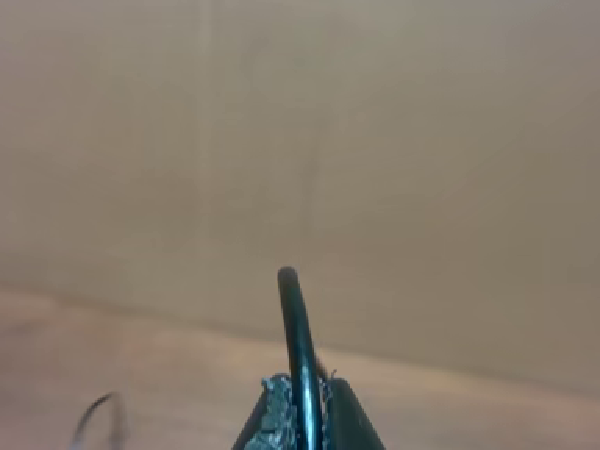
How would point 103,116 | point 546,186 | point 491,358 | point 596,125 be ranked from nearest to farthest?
point 596,125 → point 546,186 → point 103,116 → point 491,358

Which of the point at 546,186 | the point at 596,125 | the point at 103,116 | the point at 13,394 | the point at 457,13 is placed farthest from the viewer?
the point at 13,394

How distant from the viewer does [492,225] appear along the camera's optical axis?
0.60 m

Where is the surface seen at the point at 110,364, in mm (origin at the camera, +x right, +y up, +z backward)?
(-258, -190, -704)

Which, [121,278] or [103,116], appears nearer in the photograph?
[103,116]

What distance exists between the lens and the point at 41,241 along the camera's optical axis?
737mm

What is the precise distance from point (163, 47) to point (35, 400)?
0.46 m

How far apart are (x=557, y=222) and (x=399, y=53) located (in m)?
0.28

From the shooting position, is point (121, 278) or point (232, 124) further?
point (121, 278)

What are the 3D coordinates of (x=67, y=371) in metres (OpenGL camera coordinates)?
(-0.309, -0.195, -0.690)

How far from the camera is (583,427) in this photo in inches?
25.96

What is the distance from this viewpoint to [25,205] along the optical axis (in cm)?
70.7

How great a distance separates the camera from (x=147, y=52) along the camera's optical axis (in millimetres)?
561

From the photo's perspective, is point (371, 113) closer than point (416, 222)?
Yes

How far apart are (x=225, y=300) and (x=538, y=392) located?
462 millimetres

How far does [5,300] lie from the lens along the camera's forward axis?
2.589 ft

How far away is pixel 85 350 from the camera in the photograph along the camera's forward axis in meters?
0.72

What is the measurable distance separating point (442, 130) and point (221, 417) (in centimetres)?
44.2

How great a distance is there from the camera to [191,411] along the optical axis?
25.61 inches

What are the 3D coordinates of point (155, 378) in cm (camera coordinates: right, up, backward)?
(-19.2, -20.5, -68.8)

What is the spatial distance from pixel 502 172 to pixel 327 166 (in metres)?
0.20

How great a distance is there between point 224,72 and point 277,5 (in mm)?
95

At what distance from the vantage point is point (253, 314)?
2.455ft
